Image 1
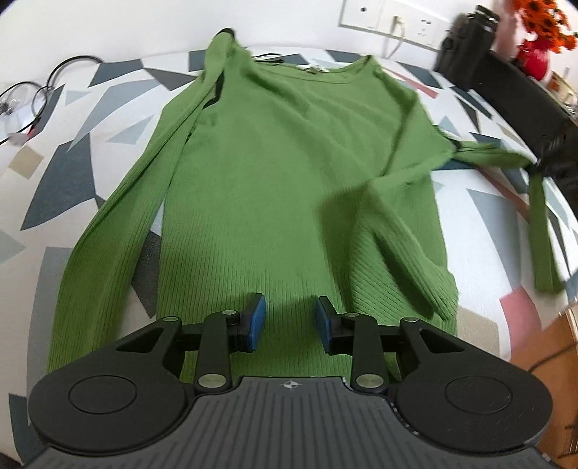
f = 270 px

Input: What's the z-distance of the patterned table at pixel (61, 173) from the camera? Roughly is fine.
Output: The patterned table at pixel (61, 173) is at a depth of 21 cm.
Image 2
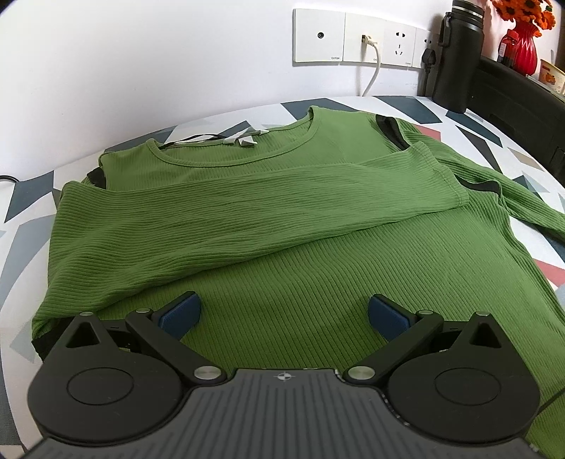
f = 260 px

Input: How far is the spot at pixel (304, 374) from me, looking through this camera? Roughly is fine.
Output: Measured from the camera, the spot at pixel (304, 374) is 6 cm away.
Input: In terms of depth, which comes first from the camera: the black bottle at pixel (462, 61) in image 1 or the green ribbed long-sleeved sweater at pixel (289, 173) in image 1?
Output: Between the black bottle at pixel (462, 61) in image 1 and the green ribbed long-sleeved sweater at pixel (289, 173) in image 1, the one closer to the camera is the green ribbed long-sleeved sweater.
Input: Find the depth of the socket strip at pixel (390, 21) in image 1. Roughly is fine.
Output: Seen from the camera, the socket strip at pixel (390, 21) in image 1 lies at a depth of 40 cm.
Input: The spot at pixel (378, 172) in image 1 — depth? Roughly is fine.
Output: Looking through the camera, the spot at pixel (378, 172) in image 1 is about 25 cm away.
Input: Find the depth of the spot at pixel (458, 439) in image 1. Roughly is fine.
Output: The distance between the lens and the spot at pixel (458, 439) in image 1 is 3 cm.
